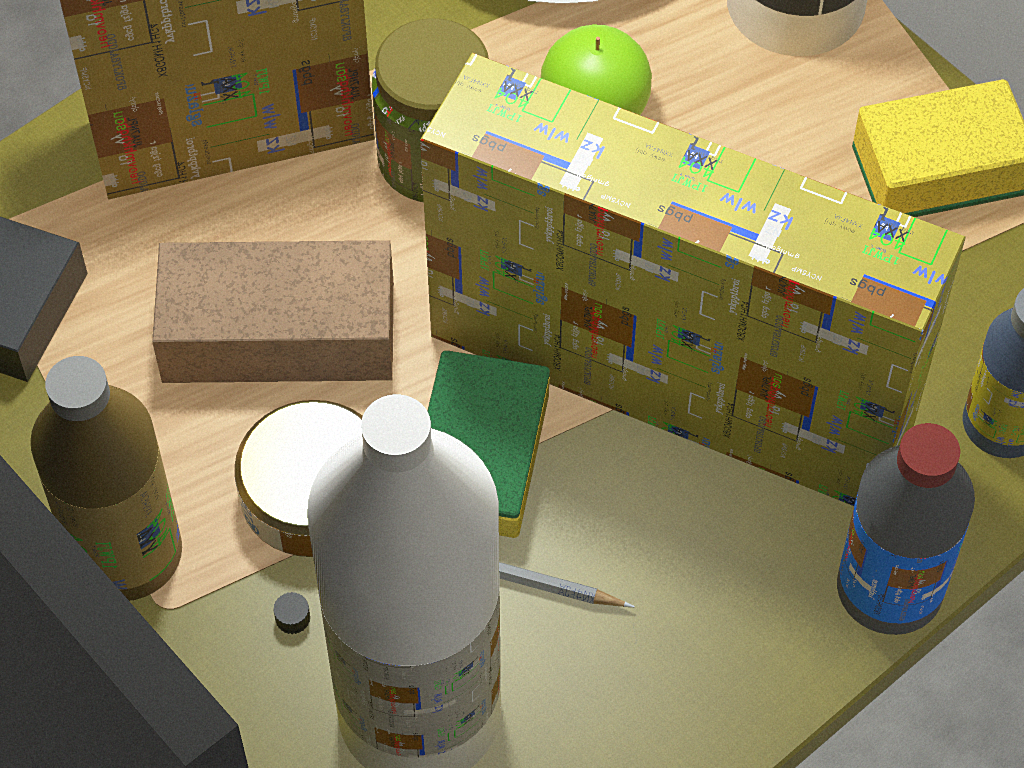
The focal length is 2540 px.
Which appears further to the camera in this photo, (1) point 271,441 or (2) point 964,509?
(1) point 271,441

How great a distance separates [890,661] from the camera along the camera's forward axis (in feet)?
4.529

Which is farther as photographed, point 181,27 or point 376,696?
point 181,27

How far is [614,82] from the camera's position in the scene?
1.508 meters

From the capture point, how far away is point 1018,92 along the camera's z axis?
2.184 metres

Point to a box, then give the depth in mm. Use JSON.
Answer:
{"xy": [679, 277], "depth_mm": 1312}

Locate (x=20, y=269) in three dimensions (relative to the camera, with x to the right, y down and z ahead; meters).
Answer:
(-0.283, -0.066, 1.466)

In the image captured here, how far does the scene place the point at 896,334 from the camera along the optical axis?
49.88 inches

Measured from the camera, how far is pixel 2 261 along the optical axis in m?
1.469

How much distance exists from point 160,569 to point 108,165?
0.263 metres

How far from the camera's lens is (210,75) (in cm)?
145.8

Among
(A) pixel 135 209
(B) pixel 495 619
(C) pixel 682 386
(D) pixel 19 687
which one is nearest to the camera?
(D) pixel 19 687

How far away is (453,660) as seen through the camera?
1220 millimetres

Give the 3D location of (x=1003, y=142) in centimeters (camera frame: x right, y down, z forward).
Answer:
(29.1, -14.3, 150.5)

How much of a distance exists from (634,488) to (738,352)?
0.126m

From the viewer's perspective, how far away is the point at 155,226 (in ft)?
4.998

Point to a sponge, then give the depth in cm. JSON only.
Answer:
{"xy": [942, 149], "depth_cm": 150.2}

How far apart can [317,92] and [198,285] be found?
0.467 ft

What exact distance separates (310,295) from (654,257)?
0.232 metres
